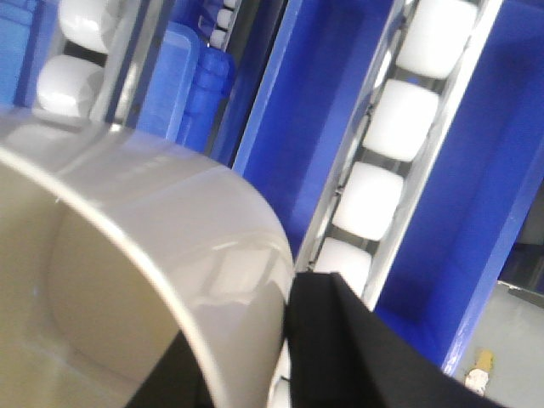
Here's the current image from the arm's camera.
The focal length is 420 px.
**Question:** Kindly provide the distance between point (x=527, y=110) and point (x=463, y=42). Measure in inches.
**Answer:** around 18.7in

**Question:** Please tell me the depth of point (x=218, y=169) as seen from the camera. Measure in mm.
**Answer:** around 122mm

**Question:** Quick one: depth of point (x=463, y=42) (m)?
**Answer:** around 0.184m

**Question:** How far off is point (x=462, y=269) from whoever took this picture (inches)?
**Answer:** around 23.6in

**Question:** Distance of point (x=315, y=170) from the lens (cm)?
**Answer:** around 70.9cm

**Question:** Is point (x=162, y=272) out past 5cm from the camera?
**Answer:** yes

